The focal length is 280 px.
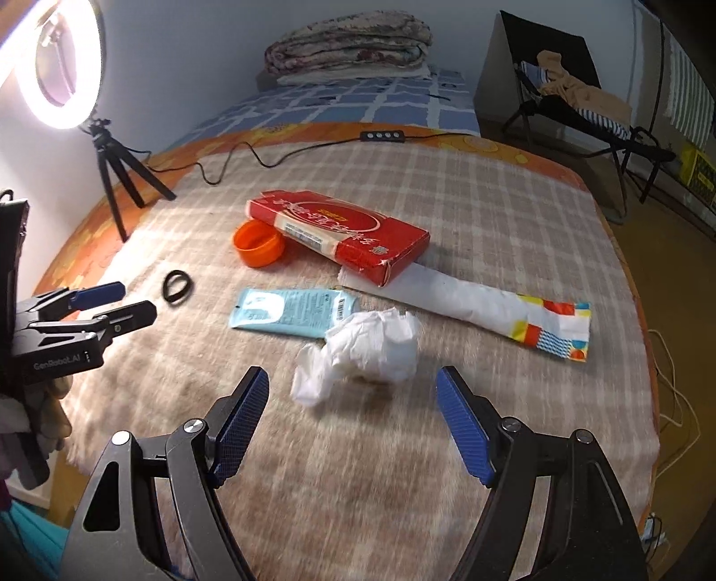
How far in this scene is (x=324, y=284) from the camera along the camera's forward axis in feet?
0.72

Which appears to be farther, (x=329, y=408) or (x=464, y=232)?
(x=464, y=232)

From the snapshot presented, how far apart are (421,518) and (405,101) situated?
825mm

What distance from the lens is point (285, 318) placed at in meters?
0.19

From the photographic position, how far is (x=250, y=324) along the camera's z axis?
0.651 feet

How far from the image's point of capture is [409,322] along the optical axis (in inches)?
5.54

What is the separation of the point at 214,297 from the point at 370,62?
118.9cm

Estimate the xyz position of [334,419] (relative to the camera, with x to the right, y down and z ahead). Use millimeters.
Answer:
(-11, 76, 158)

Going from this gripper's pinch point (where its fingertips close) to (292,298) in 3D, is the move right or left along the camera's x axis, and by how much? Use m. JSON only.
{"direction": "left", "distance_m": 0.045}

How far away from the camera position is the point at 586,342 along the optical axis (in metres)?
0.14

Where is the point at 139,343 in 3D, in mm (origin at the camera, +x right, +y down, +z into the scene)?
(-202, 44, 202)

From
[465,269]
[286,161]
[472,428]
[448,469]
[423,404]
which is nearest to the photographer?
[472,428]

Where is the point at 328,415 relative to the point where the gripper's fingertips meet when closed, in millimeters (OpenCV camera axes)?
(-16, 37, 30)

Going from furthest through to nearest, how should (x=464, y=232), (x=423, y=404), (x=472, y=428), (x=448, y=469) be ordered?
(x=464, y=232) > (x=423, y=404) > (x=448, y=469) > (x=472, y=428)

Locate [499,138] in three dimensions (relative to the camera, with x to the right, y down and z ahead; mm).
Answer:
(742, -801, 1074)

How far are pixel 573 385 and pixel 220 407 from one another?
0.721 feet

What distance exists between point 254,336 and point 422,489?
0.512 ft

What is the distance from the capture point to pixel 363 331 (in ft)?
0.47

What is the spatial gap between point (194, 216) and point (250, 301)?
0.19 metres

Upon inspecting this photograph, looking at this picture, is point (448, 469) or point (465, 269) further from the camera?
point (465, 269)

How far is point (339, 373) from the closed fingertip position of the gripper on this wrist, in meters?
0.03

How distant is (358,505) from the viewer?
12.5cm

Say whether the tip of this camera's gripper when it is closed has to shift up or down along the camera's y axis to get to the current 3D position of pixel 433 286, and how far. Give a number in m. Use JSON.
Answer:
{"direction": "up", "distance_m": 0.044}

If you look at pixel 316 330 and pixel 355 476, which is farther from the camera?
pixel 316 330

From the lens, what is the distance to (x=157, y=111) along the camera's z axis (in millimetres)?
625

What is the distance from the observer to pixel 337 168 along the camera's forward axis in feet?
1.07

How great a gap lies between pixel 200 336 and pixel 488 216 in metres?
0.30
